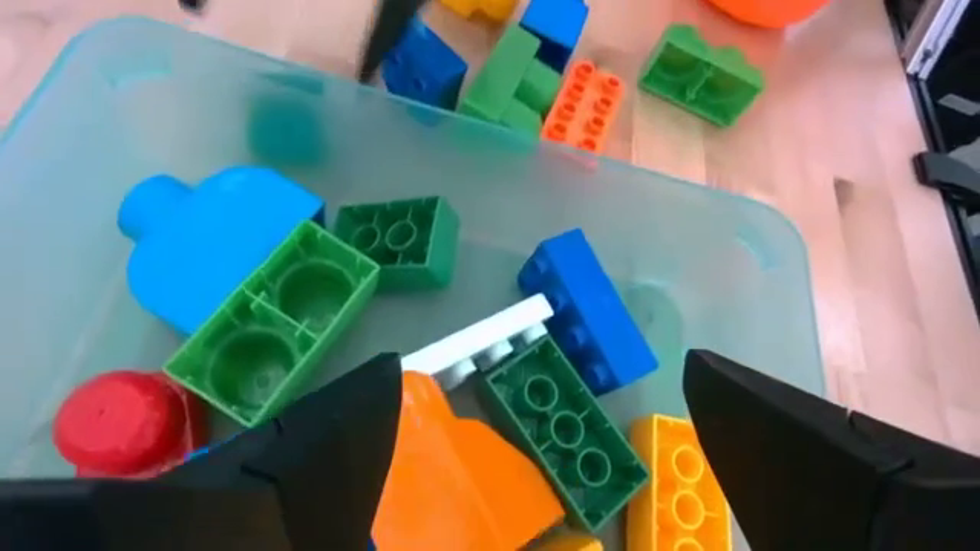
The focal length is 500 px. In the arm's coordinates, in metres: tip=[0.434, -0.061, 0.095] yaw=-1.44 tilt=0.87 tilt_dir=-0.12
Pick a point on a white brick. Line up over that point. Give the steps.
White brick: pixel (478, 340)
Going straight down, the gripper lands at: (472, 422)
Error right in the image ≈ 0.002 m
Error up in the image ≈ 0.029 m
Image right, in the arm's axes = (cos(yaw), sin(yaw)) = (cos(-1.44), sin(-1.44)) = (0.130, -0.991)
Image up, in the arm's axes = (-sin(yaw), cos(yaw)) = (0.991, 0.130)
Move = error right × image right + error up × image up = 0.002 × (0.130, -0.991) + 0.029 × (0.991, 0.130) = (0.029, 0.002) m
New position = tip + move = (0.434, -0.061) + (0.029, 0.002) = (0.463, -0.059) m
Length of the move = √(0.029² + 0.002²) = 0.029 m
Already lined up (within 0.02 m)? 0.029 ≥ 0.02, so no
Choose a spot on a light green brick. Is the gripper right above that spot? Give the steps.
Light green brick: pixel (276, 320)
Going straight down, the gripper lands at: (472, 422)
Error right in the image ≈ -0.065 m
Error up in the image ≈ 0.028 m
Image right, in the arm's axes = (cos(yaw), sin(yaw)) = (cos(-1.44), sin(-1.44)) = (0.130, -0.991)
Image up, in the arm's axes = (-sin(yaw), cos(yaw)) = (0.991, 0.130)
Move = error right × image right + error up × image up = -0.065 × (0.130, -0.991) + 0.028 × (0.991, 0.130) = (0.019, 0.068) m
New position = tip + move = (0.434, -0.061) + (0.019, 0.068) = (0.453, 0.007) m
Length of the move = √(0.019² + 0.068²) = 0.071 m
Lined up (within 0.02 m)? 0.071 ≥ 0.02, so no
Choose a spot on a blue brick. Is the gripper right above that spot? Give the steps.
Blue brick: pixel (590, 312)
Going straight down, the gripper lands at: (472, 422)
Error right in the image ≈ 0.045 m
Error up in the image ≈ 0.043 m
Image right, in the arm's axes = (cos(yaw), sin(yaw)) = (cos(-1.44), sin(-1.44)) = (0.130, -0.991)
Image up, in the arm's axes = (-sin(yaw), cos(yaw)) = (0.991, 0.130)
Move = error right × image right + error up × image up = 0.045 × (0.130, -0.991) + 0.043 × (0.991, 0.130) = (0.048, -0.039) m
New position = tip + move = (0.434, -0.061) + (0.048, -0.039) = (0.482, -0.100) m
Length of the move = √(0.048² + (-0.039)²) = 0.062 m
Lined up (within 0.02 m)? 0.062 ≥ 0.02, so no
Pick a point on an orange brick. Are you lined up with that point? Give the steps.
Orange brick: pixel (452, 482)
Going straight down, the gripper lands at: (472, 422)
Error right in the image ≈ -0.007 m
Error up in the image ≈ -0.019 m
Image right, in the arm's axes = (cos(yaw), sin(yaw)) = (cos(-1.44), sin(-1.44)) = (0.130, -0.991)
Image up, in the arm's axes = (-sin(yaw), cos(yaw)) = (0.991, 0.130)
Move = error right × image right + error up × image up = -0.007 × (0.130, -0.991) + (-0.019) × (0.991, 0.130) = (-0.020, 0.004) m
New position = tip + move = (0.434, -0.061) + (-0.020, 0.004) = (0.414, -0.057) m
Length of the move = √((-0.020)² + 0.004²) = 0.02040 m
Lined up (within 0.02 m)? 0.02040 ≥ 0.02, so no
